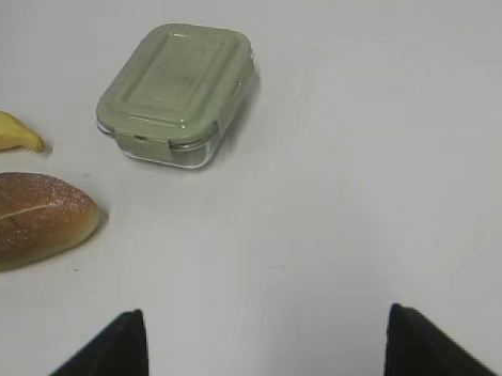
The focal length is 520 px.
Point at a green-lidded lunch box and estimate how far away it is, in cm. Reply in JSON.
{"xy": [169, 106], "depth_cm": 41.4}
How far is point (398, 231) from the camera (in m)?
0.409
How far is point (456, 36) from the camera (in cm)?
54.8
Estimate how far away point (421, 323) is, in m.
0.109
